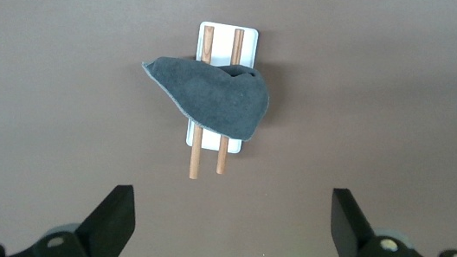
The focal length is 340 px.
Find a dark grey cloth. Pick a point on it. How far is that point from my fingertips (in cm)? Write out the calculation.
Where the fingertips would meet: at (233, 207), depth ~ 16.4 cm
Dark grey cloth: at (226, 99), depth ~ 46.1 cm
Forward = object depth - fingertip depth = 46.1 - 16.4 = 29.7 cm
Right of the fingertips ~ -2.8 cm
Down from the fingertips ~ -3.7 cm
Straight-line distance = sqrt(forward**2 + right**2 + down**2) = sqrt(29.7**2 + (-2.8)**2 + (-3.7)**2) = 30.1 cm
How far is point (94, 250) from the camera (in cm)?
11.7
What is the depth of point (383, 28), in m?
0.600
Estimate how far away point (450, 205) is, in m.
0.656
